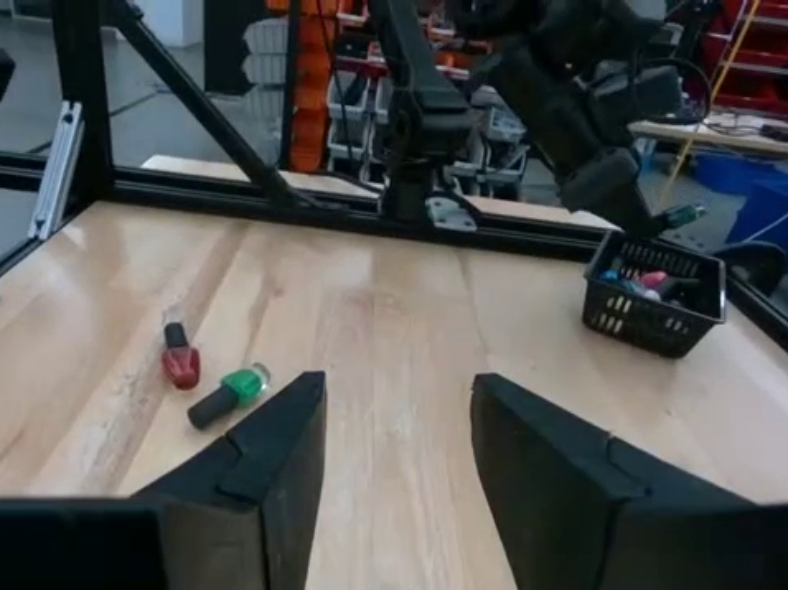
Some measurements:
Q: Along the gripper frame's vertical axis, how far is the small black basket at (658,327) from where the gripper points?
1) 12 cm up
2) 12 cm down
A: 2)
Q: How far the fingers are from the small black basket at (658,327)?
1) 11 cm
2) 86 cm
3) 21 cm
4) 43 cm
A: 4)
